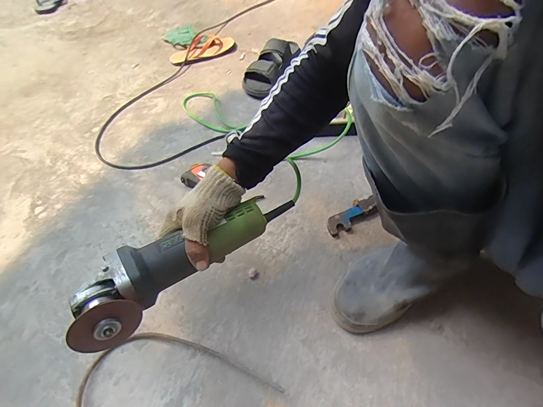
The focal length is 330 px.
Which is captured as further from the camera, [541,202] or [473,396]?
[473,396]

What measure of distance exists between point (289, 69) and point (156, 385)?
0.477 meters

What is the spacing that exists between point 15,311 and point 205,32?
1016 millimetres

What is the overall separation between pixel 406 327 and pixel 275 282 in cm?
21.5

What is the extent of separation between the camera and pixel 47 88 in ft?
3.292

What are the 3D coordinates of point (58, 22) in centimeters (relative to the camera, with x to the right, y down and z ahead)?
(-78.2, -66.4, 120.9)

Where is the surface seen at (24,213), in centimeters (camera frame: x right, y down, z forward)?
(-53.2, 2.1, 71.1)

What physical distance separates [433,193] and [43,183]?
0.821m

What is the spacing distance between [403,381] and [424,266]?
0.161 meters

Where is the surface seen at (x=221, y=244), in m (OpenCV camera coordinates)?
(-0.068, 0.056, 0.451)

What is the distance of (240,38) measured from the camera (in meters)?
1.188

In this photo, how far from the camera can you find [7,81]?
1026 mm

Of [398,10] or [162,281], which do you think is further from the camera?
[162,281]

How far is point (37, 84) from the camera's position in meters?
1.029

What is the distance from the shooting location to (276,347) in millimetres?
495

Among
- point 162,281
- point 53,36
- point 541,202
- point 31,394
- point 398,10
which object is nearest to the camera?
point 398,10

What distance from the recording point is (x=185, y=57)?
3.562 feet

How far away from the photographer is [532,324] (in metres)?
0.485

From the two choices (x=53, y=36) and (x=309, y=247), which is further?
(x=53, y=36)

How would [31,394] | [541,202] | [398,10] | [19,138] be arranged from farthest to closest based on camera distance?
[19,138] → [31,394] → [541,202] → [398,10]

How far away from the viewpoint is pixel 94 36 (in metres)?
1.196

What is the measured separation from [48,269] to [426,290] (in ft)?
2.147

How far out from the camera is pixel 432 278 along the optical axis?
0.482 meters
